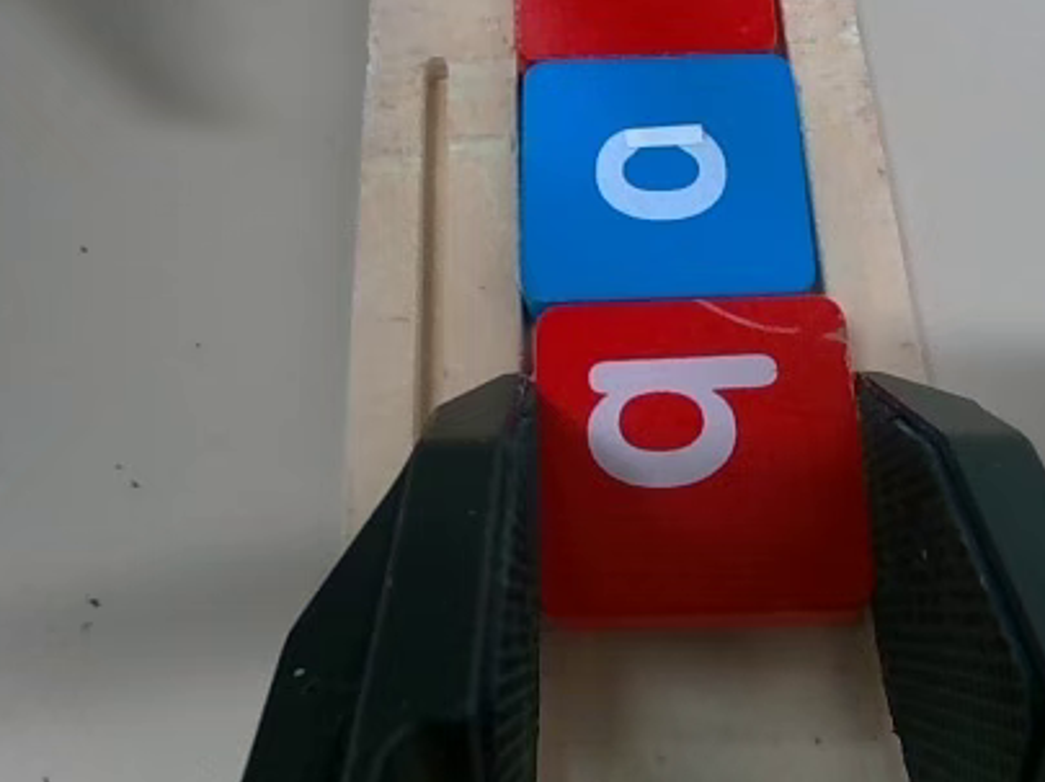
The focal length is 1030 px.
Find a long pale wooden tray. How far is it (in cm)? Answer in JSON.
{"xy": [721, 767], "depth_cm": 9.2}
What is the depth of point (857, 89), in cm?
12.4
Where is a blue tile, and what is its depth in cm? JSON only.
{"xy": [646, 205], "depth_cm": 10.9}
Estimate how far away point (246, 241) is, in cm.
11.9
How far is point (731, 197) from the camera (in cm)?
10.9
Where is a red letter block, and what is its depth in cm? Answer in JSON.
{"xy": [703, 483], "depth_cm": 9.0}
